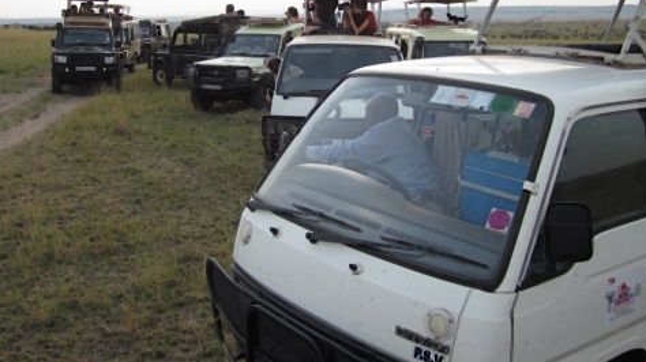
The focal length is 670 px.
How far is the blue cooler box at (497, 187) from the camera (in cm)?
273.6
